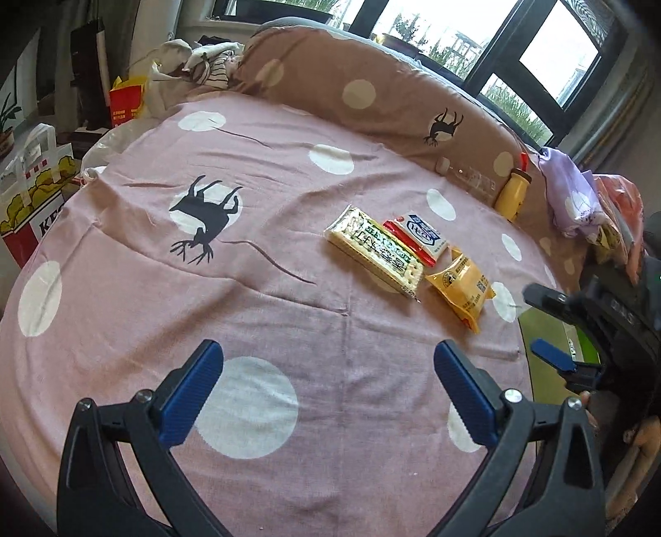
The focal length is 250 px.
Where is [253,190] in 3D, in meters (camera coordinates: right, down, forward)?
(-0.082, -0.085, 0.251)

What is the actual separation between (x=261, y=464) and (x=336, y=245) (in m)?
0.201

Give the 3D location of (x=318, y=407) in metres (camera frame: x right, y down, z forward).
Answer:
(-0.009, 0.096, 0.160)

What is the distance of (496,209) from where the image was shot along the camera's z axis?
21.14 inches

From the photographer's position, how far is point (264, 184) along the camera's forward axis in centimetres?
26.0

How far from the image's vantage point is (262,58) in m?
0.376

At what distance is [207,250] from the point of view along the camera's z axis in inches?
7.60

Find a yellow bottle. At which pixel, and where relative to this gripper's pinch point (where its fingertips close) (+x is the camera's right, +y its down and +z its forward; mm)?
[512,191], offset (466, -237, 378)

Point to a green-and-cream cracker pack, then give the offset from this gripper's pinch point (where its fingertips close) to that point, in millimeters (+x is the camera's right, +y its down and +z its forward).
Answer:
(376,250), offset (45, -54, 117)

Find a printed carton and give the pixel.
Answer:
(28,207)

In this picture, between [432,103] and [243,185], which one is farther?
[432,103]

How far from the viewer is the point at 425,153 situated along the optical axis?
50.9 centimetres

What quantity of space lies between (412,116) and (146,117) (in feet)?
1.969

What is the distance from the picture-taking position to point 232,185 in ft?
0.797

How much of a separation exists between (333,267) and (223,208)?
0.120m

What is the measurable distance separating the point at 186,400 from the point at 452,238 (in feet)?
1.231

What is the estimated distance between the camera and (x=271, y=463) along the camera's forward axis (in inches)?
4.88

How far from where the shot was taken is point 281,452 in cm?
13.1

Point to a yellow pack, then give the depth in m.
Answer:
(460, 285), 0.246 m

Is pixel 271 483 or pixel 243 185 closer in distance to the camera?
pixel 271 483

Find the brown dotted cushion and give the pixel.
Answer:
[371,94]

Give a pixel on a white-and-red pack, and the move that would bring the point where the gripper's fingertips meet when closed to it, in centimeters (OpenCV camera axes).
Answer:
[419,236], offset (10.3, -7.4, 15.0)

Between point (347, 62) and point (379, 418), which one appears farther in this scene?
point (347, 62)
